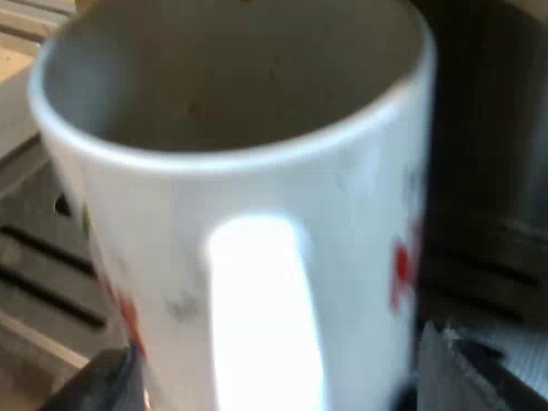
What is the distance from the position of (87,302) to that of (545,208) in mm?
151

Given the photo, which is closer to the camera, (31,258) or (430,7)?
(430,7)

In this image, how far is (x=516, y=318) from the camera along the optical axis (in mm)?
201

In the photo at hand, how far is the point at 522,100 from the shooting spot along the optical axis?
0.655 ft

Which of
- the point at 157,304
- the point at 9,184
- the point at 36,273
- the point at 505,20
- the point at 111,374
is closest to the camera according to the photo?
the point at 111,374

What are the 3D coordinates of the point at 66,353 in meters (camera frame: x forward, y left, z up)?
(0.206, 0.064, -0.045)

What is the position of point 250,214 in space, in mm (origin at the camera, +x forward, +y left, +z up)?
(113, 4, -1)

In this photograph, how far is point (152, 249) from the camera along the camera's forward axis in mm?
120

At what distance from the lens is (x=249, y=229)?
0.371 feet

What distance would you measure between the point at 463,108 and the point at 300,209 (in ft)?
0.377

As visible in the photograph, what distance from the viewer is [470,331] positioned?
197mm

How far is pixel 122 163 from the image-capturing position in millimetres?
109

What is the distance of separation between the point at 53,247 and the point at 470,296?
0.144 metres

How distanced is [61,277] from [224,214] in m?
0.137

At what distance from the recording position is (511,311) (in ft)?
0.665

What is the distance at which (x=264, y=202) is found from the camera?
0.112 metres

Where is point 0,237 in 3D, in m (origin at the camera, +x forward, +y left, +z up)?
(0.248, 0.100, -0.012)

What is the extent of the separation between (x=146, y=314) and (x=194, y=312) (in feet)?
0.044

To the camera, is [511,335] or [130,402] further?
[511,335]

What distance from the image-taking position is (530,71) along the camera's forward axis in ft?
0.633

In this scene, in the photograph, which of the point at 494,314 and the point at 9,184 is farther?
the point at 9,184

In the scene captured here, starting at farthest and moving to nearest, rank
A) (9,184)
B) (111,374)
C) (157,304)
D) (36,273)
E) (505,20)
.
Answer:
(9,184)
(36,273)
(505,20)
(157,304)
(111,374)

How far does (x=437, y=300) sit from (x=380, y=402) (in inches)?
1.85
